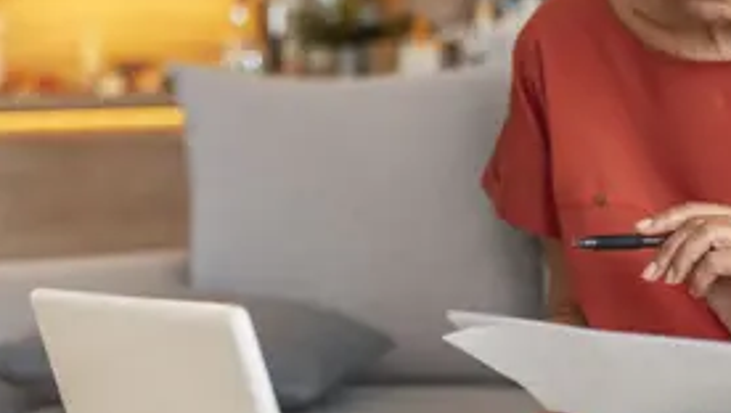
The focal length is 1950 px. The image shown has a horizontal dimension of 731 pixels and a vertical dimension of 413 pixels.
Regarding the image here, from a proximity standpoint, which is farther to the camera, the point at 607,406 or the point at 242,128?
the point at 242,128

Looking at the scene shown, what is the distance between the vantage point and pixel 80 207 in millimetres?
5173

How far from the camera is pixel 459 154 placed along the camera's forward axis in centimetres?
279

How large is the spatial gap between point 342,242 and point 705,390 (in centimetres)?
145

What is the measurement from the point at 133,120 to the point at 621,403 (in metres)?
3.86

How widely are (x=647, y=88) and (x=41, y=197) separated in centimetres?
347

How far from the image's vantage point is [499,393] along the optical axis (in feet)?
9.05

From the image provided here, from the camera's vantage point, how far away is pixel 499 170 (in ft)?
6.72

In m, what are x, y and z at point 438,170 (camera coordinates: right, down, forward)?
(0.10, -0.05, 2.79)

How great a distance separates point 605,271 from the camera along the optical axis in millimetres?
1862

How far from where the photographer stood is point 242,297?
9.10 ft

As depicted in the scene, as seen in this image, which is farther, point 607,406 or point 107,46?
point 107,46

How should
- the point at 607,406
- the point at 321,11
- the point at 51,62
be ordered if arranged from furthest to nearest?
the point at 51,62 > the point at 321,11 > the point at 607,406

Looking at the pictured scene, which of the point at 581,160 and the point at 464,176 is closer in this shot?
the point at 581,160

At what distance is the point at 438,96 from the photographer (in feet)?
9.25

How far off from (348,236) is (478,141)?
23 cm

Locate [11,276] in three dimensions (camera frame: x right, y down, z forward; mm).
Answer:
(-516, 102, 2840)

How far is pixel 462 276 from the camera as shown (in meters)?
2.76

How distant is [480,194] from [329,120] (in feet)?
0.87

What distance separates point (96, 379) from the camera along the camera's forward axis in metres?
1.41

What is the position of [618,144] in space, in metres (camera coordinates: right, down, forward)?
(0.24, -0.06, 1.88)

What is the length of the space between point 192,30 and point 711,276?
6.08m

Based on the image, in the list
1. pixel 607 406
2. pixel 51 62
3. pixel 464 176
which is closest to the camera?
pixel 607 406
